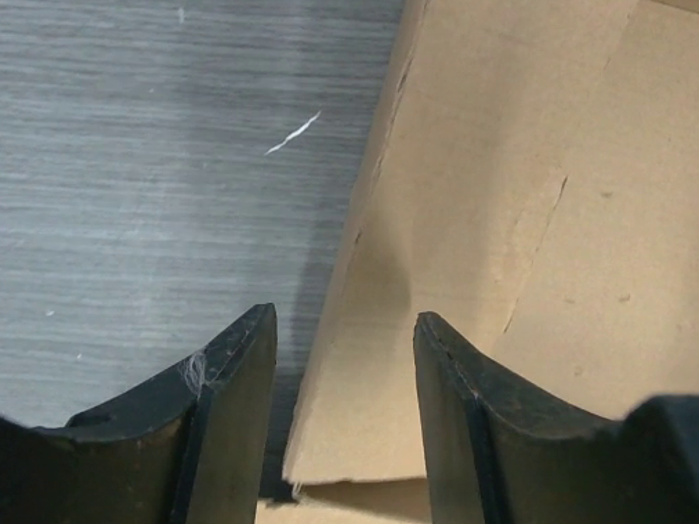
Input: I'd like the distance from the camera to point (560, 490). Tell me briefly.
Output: Point (560, 490) lies at roughly 5.2 centimeters from the camera.
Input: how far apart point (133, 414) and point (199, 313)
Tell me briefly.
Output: The actual distance between point (133, 414) and point (199, 313) is close to 15.3 centimeters.
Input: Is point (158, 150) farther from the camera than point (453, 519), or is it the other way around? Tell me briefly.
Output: Of point (158, 150) and point (453, 519), the one with the larger depth is point (158, 150).
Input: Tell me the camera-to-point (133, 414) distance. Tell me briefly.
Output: The camera is separated from point (133, 414) by 7.6 centimeters.
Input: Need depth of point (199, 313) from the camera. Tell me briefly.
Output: Point (199, 313) is at a depth of 22.5 centimeters.
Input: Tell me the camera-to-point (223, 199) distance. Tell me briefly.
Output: Along the camera's viewing axis, point (223, 199) is 20.8 centimeters out.
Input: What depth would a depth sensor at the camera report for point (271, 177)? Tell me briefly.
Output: Point (271, 177) appears at a camera distance of 20.5 centimeters.
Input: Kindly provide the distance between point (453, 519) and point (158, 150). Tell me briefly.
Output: The Euclidean distance from point (453, 519) to point (158, 150) measures 16.4 centimeters.
